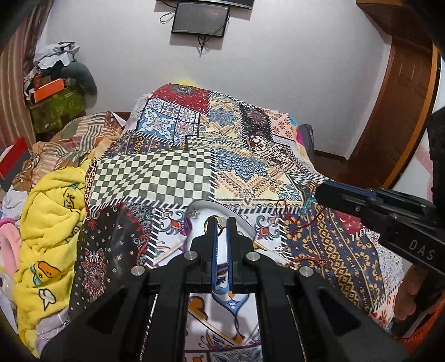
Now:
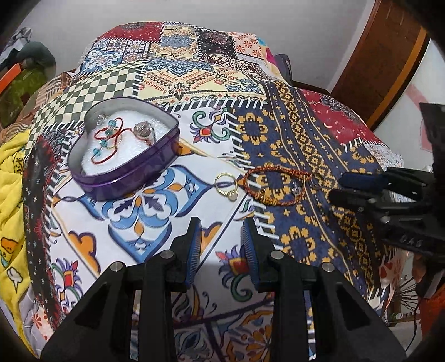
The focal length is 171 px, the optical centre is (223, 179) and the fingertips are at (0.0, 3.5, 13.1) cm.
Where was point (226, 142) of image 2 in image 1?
[277, 239]
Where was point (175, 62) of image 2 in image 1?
[238, 163]
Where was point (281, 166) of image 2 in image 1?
[309, 256]
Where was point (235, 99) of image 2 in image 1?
[284, 207]
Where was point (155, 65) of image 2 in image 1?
[224, 164]
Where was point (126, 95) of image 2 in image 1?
[204, 190]
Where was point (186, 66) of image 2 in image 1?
[248, 170]
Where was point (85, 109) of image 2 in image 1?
[168, 193]
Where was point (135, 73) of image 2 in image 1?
[210, 170]
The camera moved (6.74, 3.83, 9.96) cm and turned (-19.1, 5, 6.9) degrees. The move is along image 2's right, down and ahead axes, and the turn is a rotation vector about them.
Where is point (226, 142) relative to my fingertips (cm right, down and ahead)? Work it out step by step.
Match in image 1: (277, 239)
Lens distortion: too large to triangulate
Depth by eye ≈ 18.4 cm
Right of the camera = (x - centre x) * depth / focal length = (226 - 223) * 18.4 / 171 = 0.3 cm
Down from the camera = (y - centre y) * depth / focal length = (142 - 179) * 18.4 / 171 = -4.0 cm
Offset = (right, down, depth) - fingertips = (0.3, -4.0, 18.4) - (0.0, 3.5, 13.1) = (0.3, -7.5, 5.3) cm
Is that point where the fingertips would close? no
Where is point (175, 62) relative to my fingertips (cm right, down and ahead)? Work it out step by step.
Match in image 1: (238, 163)
Lens distortion: too large to triangulate
Depth by eye ≈ 21.5 cm
Right of the camera ≈ -7.5 cm
Down from the camera ≈ -18.3 cm
Offset = (right, down, depth) - fingertips = (-7.5, -18.3, 21.5) - (0.0, 3.5, 13.1) = (-7.5, -21.8, 8.4) cm
Is that point where the fingertips would close? no
